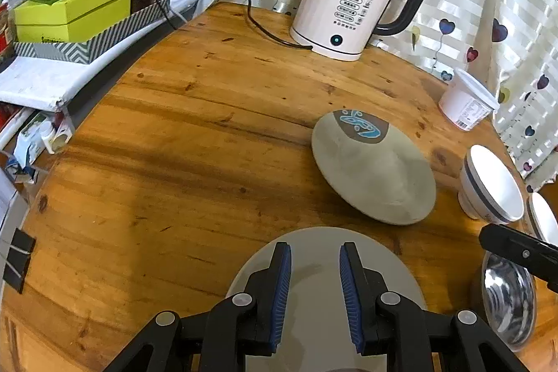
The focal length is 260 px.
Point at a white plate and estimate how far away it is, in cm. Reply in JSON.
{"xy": [375, 168], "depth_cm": 26.5}
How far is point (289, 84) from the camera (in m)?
0.312
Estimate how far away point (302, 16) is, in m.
0.374
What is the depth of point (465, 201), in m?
0.278
